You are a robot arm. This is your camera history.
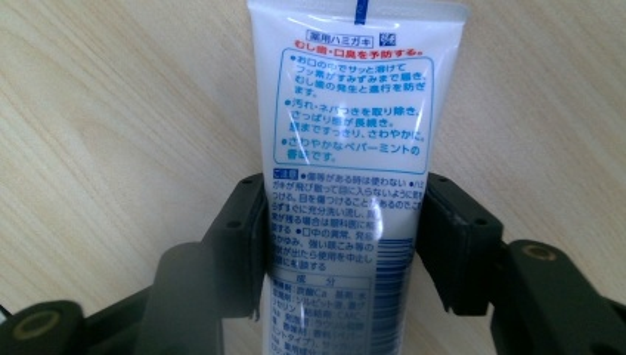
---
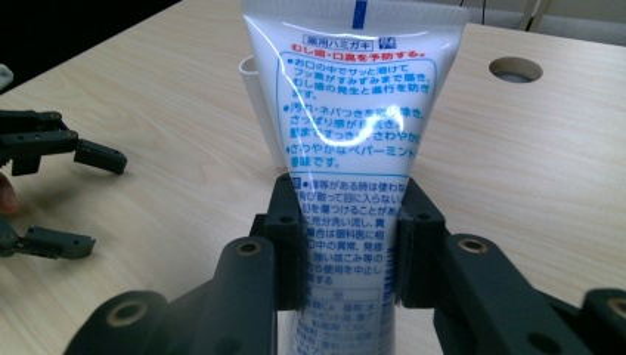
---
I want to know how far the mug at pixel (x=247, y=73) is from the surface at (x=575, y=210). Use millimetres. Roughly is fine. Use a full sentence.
The distance separating the mug at pixel (x=247, y=73) and the surface at (x=575, y=210) is roughly 242 mm.
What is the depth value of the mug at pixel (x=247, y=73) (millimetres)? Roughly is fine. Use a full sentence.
The camera is separated from the mug at pixel (x=247, y=73) by 202 mm.
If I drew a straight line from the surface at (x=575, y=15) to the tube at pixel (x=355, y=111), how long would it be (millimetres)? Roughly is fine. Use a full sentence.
Measured point to point, the surface at (x=575, y=15) and the tube at pixel (x=355, y=111) are 1571 mm apart.
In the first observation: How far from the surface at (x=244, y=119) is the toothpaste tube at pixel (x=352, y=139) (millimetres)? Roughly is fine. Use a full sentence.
The vector from the toothpaste tube at pixel (x=352, y=139) to the surface at (x=244, y=119) has a length of 40 mm.
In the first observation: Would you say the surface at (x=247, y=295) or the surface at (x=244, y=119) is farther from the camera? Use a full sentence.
Of the surface at (x=247, y=295) and the surface at (x=244, y=119), the camera is farther from the surface at (x=244, y=119).
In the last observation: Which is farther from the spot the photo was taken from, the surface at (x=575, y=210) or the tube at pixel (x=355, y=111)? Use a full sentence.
Of the two, the surface at (x=575, y=210) and the tube at pixel (x=355, y=111), the farther is the surface at (x=575, y=210).
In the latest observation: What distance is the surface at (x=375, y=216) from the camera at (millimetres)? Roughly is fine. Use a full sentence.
Along the camera's viewing axis, the surface at (x=375, y=216) is 80 mm out.
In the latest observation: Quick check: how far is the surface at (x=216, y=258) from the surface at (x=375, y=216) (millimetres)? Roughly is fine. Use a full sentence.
The straight-line distance between the surface at (x=216, y=258) and the surface at (x=375, y=216) is 179 mm.
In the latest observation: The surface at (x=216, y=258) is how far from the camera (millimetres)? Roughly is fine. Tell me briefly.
The surface at (x=216, y=258) is at a depth of 230 mm.
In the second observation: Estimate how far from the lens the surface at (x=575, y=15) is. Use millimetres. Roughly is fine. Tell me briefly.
The camera depth at the surface at (x=575, y=15) is 1180 mm.
